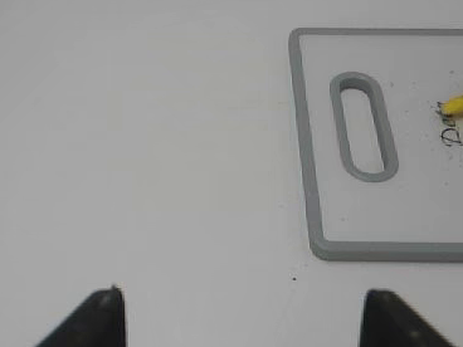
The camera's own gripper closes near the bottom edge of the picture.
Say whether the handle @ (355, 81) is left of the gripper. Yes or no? no
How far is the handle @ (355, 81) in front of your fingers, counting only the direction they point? 38.4 cm
